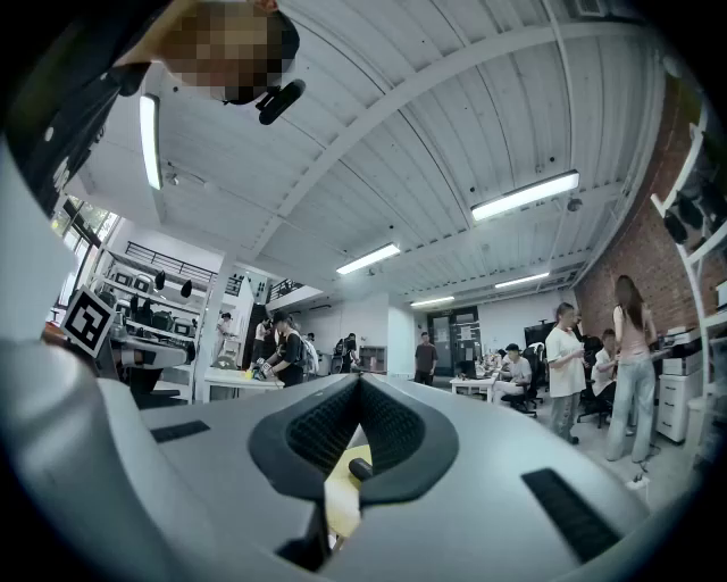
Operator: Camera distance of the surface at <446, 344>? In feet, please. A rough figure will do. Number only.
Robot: 17
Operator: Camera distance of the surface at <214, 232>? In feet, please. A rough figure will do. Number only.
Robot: 9
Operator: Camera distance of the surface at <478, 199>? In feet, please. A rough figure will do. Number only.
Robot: 6
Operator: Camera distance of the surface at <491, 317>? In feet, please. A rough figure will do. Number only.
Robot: 15
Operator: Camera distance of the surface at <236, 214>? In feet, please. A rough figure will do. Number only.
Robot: 7
